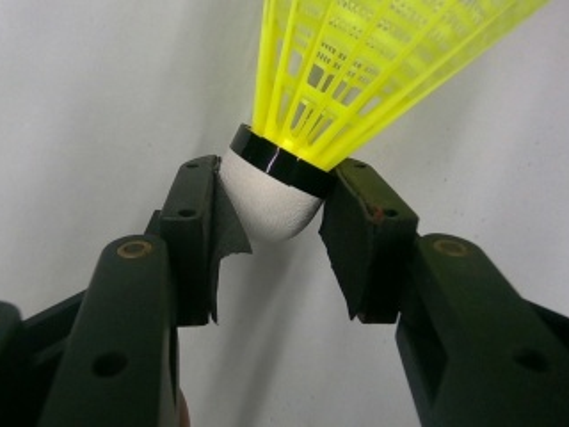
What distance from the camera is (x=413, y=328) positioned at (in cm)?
8.0

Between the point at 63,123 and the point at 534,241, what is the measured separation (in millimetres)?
160

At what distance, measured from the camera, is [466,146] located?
134mm

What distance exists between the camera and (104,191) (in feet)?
0.376

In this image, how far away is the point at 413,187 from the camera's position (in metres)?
0.131

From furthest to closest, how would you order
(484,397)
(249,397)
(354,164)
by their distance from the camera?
1. (249,397)
2. (354,164)
3. (484,397)

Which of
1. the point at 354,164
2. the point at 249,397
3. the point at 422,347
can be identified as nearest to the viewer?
the point at 422,347

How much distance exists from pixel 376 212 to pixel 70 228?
0.297 feet

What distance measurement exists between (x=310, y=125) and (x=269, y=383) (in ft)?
0.276

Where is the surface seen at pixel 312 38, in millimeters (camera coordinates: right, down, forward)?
(6, -38, 84)

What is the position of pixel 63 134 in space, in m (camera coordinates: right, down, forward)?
(-0.068, -0.024, 0.112)

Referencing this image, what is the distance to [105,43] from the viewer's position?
11.4 cm

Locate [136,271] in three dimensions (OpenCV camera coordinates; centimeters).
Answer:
(-2.7, 1.1, 6.8)

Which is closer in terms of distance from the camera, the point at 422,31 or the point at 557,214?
the point at 422,31

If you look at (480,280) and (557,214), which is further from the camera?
(557,214)

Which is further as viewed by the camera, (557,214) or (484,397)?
(557,214)

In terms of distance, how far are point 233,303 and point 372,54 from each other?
0.082 m

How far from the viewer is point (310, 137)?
0.299 ft

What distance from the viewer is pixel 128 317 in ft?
0.189

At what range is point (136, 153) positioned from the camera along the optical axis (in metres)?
0.116

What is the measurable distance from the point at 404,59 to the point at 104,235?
9.6cm

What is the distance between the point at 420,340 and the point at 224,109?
8.5 centimetres

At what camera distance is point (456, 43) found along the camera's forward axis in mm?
82
